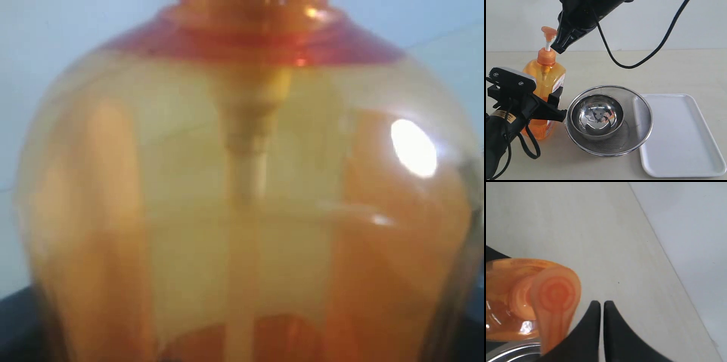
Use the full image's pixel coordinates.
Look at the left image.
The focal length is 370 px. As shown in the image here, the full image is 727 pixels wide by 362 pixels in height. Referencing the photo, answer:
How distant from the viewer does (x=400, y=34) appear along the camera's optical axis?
1.749 feet

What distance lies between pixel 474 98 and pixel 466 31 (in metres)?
0.204

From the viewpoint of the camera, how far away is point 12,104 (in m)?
0.434

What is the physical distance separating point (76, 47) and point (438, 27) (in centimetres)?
49.1

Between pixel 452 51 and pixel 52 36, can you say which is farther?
pixel 452 51

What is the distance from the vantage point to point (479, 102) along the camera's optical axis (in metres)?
0.413

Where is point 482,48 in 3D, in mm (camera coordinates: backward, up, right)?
(-518, 160, 333)

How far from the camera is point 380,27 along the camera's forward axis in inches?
20.38

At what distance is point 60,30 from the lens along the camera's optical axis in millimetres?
408

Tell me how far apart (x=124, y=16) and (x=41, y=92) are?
13.1 cm

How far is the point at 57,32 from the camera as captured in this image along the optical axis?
1.340 feet

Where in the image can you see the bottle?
(249, 226)

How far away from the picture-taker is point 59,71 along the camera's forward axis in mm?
429

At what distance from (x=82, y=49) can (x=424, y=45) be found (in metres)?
0.478

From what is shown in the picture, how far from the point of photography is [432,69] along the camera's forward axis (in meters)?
0.501

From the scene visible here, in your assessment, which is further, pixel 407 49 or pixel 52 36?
pixel 407 49

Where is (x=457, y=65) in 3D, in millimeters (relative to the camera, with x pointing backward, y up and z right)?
(-493, 129, 284)
